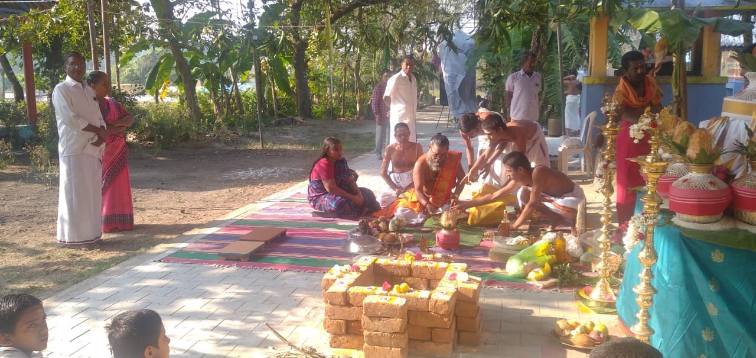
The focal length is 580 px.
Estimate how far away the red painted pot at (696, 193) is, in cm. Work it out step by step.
Edge pixels: (668, 193), (731, 193)
Real span ≈ 29.4 cm
Span in pixels = 731 − 668 = 63 px
Depth = focal length × real span / span in pixels = 580 × 29.4 / 63 = 270.7 cm
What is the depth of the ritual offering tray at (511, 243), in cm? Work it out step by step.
Edge pixels: (492, 242), (529, 243)
Real span ≈ 31.7 cm
Span in pixels = √((529 − 492)² + (243 − 242)²) = 37 px
Depth = focal length × real span / span in pixels = 580 × 31.7 / 37 = 496.9 cm
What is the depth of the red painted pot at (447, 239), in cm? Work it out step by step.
Edge pixels: (435, 239), (460, 239)
Real span ≈ 22.5 cm
Span in pixels = 460 − 435 = 25 px
Depth = focal length × real span / span in pixels = 580 × 22.5 / 25 = 522.0 cm
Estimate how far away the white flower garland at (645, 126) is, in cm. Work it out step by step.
Edge pixels: (631, 137), (657, 113)
Real span ≈ 18.5 cm
Span in pixels = √((657 − 631)² + (137 − 113)²) = 35 px
Depth = focal length × real span / span in pixels = 580 × 18.5 / 35 = 306.6 cm
